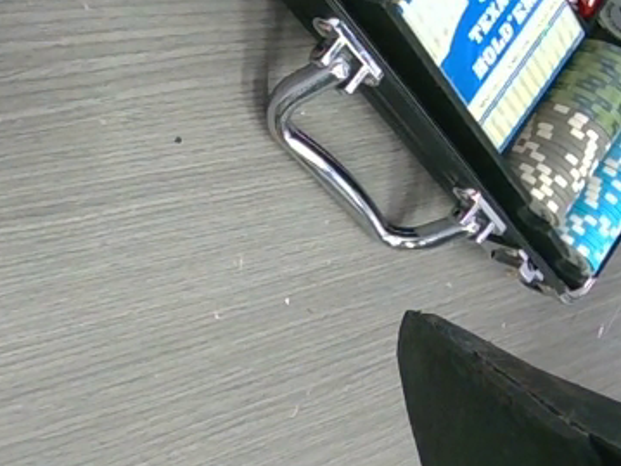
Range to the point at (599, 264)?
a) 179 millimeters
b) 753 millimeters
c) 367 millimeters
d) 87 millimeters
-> c
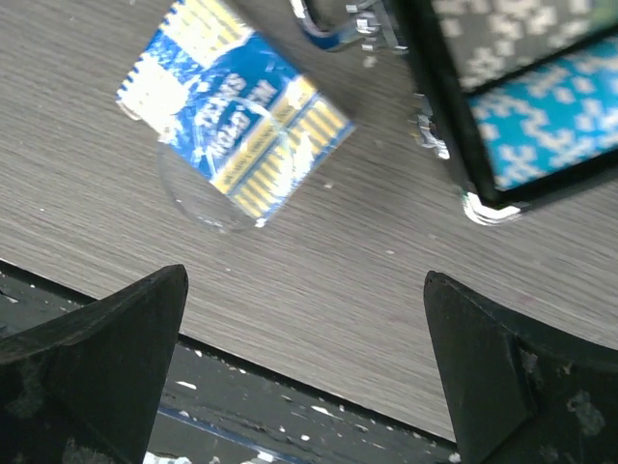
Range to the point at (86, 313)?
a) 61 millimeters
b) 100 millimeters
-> b
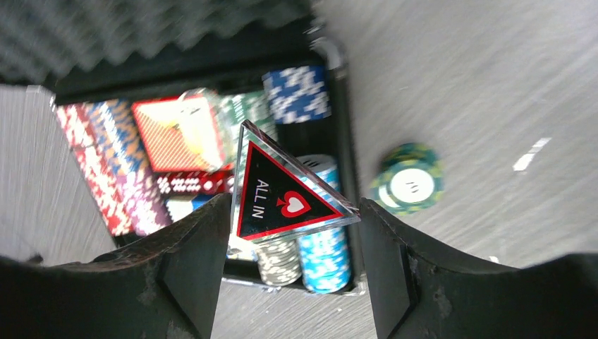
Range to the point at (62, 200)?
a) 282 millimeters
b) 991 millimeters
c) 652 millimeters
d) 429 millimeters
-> d
